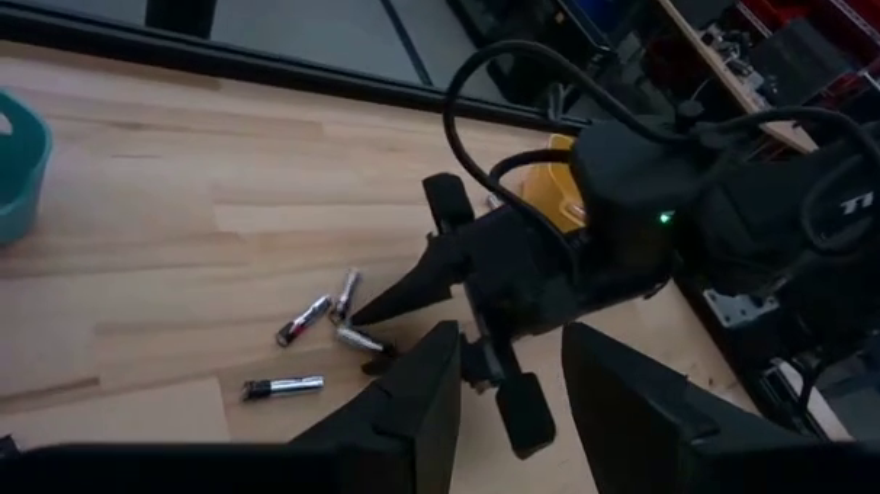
Compute the left/right, up/down and forward/back components of the move to the teal bin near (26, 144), in the hand frame.
=> 0.227 metres left, then 0.031 metres up, then 0.137 metres forward
How far off are the gripper fingertips from the black-and-copper battery near (314, 313)?
=> 0.223 metres
Check the distance from my fingertips to the small battery near (259, 388).
=> 0.200 metres
